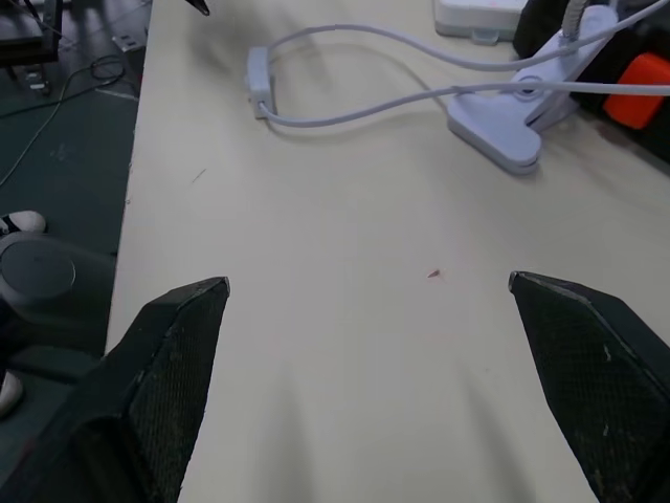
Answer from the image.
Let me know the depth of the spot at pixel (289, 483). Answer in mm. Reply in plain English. The spot at pixel (289, 483) lies at roughly 160 mm from the camera.
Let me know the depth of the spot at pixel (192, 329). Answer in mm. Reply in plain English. The spot at pixel (192, 329) lies at roughly 78 mm from the camera.
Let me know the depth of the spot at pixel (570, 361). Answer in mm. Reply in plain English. The spot at pixel (570, 361) lies at roughly 78 mm from the camera.
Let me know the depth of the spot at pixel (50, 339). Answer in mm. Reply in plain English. The spot at pixel (50, 339) lies at roughly 342 mm from the camera.
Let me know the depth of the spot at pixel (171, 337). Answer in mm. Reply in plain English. The spot at pixel (171, 337) lies at roughly 69 mm from the camera.
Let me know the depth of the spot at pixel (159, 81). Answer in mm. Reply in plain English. The spot at pixel (159, 81) lies at roughly 313 mm from the camera.
